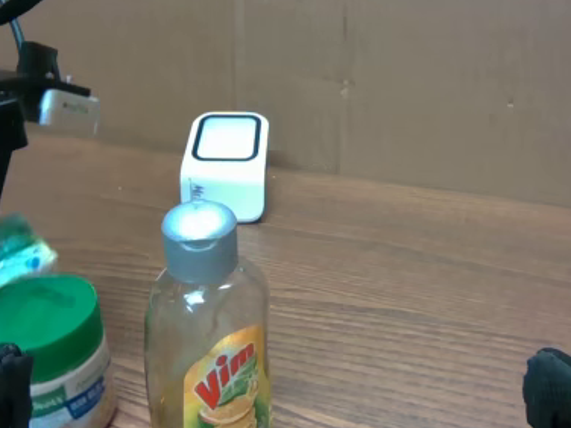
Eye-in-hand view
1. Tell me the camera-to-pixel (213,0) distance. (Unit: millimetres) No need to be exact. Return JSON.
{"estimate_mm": 614}
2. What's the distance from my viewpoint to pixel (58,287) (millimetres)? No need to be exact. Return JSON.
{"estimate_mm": 290}
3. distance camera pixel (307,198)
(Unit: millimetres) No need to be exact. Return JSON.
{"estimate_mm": 592}
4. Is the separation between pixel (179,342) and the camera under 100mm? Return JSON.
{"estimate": false}
